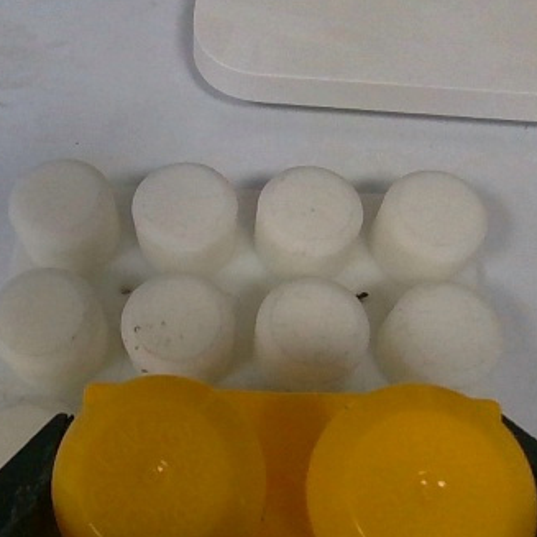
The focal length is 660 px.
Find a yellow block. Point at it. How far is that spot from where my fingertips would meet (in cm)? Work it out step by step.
Where the fingertips would meet: at (277, 439), depth ~ 10.2 cm
Yellow block: at (383, 503), depth ~ 7.3 cm
Forward = object depth - fingertip depth = 7.3 - 10.2 = -2.9 cm
Right of the fingertips ~ 0.9 cm
Down from the fingertips ~ 0.2 cm
Straight-line distance = sqrt(forward**2 + right**2 + down**2) = sqrt((-2.9)**2 + 0.9**2 + 0.2**2) = 3.0 cm
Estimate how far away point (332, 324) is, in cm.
15.5
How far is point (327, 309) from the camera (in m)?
0.156
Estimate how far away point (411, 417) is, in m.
0.076
